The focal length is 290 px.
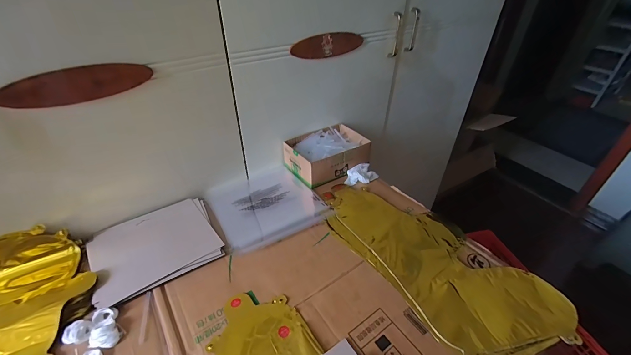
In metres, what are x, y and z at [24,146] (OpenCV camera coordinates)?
(-0.470, -0.050, 0.464)

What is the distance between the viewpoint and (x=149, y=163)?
2.082 feet

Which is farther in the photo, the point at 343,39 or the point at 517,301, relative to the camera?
the point at 343,39

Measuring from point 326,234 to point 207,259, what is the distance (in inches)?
8.62

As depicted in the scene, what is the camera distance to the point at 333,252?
51.9 centimetres

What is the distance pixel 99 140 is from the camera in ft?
1.865

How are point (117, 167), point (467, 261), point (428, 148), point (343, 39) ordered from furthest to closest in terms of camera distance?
point (428, 148) > point (343, 39) > point (117, 167) > point (467, 261)

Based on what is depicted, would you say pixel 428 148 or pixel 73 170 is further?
pixel 428 148

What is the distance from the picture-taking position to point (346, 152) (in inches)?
26.66

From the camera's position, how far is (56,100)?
0.419 meters

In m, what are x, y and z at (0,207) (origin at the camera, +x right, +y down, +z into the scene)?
(-0.502, 0.047, 0.458)

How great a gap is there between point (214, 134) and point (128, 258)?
0.329 m

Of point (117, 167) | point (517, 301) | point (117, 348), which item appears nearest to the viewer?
point (117, 348)

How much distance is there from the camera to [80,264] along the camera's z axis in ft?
1.630

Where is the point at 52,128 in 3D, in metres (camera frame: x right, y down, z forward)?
(-0.462, -0.086, 0.506)

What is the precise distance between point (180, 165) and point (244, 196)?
0.562 ft

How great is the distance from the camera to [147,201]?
0.625 meters

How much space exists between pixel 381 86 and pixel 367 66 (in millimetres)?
71

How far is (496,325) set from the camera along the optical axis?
42.5 cm

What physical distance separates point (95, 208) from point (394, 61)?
0.777 metres

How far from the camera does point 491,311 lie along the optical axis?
441 mm

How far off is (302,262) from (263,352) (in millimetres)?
152

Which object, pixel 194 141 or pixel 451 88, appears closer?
pixel 194 141
